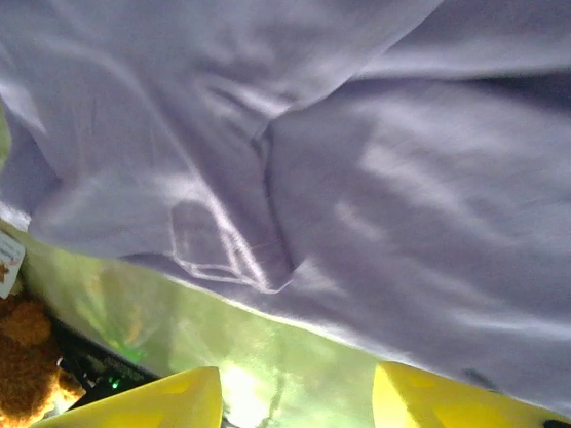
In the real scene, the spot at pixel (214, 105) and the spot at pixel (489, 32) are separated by 8.9 centimetres, point to point.
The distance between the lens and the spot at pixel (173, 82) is 14.9 centimetres.
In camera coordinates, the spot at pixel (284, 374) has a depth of 23.2 centimetres.
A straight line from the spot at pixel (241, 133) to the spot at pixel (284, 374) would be 14.9 centimetres long.
